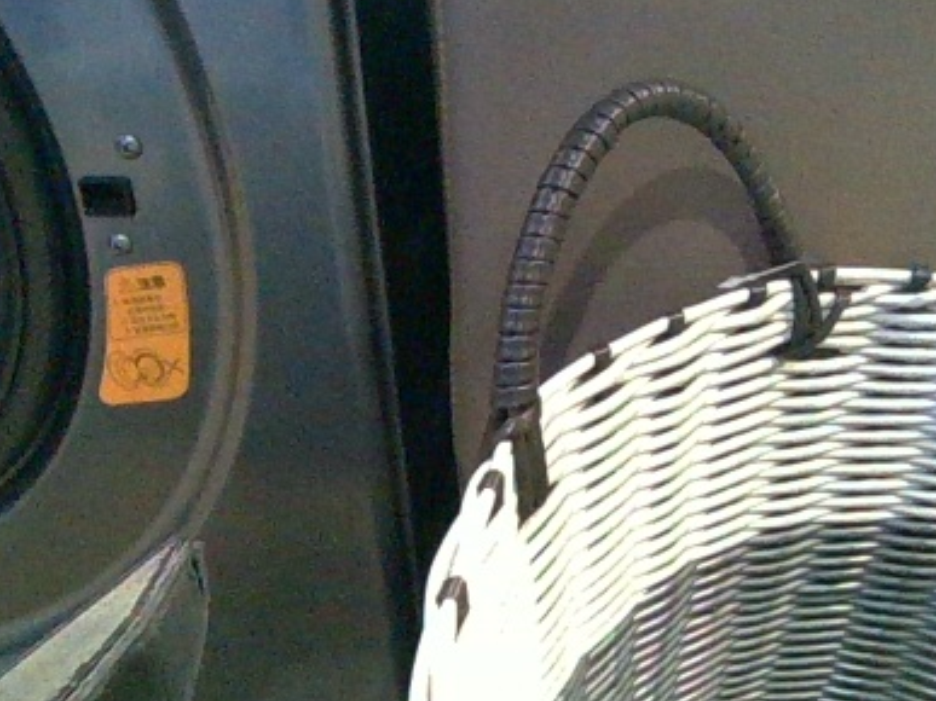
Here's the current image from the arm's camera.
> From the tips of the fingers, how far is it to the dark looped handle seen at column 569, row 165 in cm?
17.6
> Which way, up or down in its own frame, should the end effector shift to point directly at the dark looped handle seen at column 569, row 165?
down
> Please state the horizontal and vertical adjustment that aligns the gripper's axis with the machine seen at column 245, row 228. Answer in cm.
9.9 to the left, 6.8 down
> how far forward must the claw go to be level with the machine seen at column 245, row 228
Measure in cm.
23.8
